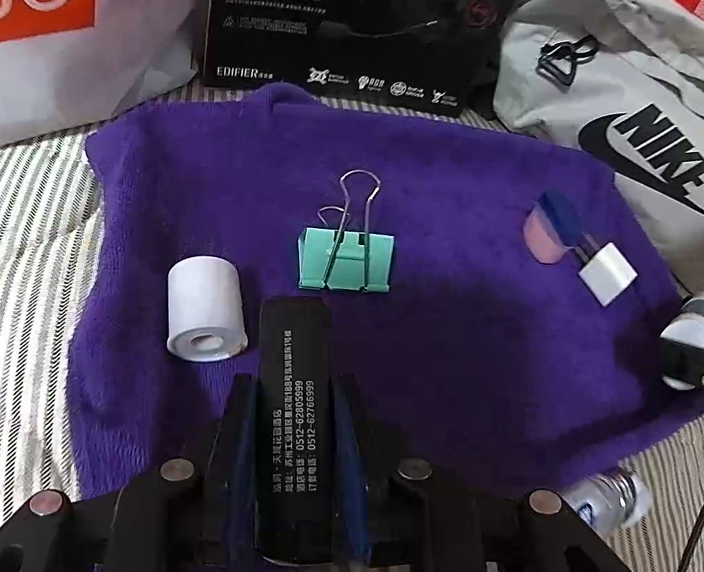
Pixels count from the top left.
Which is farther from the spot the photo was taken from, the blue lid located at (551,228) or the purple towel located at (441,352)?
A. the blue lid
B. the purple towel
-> A
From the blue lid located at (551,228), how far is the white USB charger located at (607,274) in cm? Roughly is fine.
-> 5 cm
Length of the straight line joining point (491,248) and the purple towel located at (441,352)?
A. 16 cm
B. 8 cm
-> B
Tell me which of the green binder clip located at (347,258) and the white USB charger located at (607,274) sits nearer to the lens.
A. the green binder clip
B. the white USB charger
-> A
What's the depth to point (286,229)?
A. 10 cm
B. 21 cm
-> B
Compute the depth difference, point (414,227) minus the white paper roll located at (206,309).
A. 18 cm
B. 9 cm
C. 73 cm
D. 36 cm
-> B
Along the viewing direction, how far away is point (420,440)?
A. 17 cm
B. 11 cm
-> A
